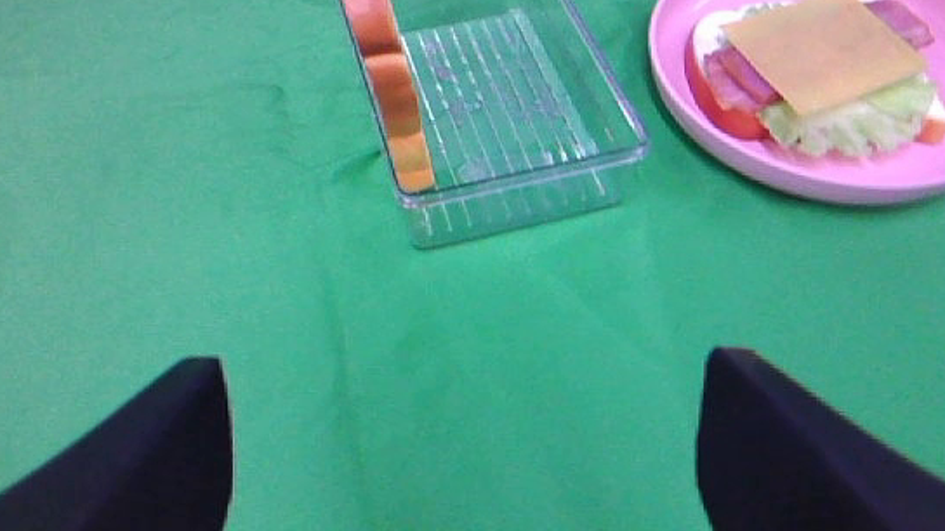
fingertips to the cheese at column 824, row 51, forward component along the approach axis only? 39 cm from the fingertips.
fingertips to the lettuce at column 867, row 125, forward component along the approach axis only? 35 cm from the fingertips.
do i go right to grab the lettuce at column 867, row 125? Yes.
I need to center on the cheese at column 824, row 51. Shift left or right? Easy: right.
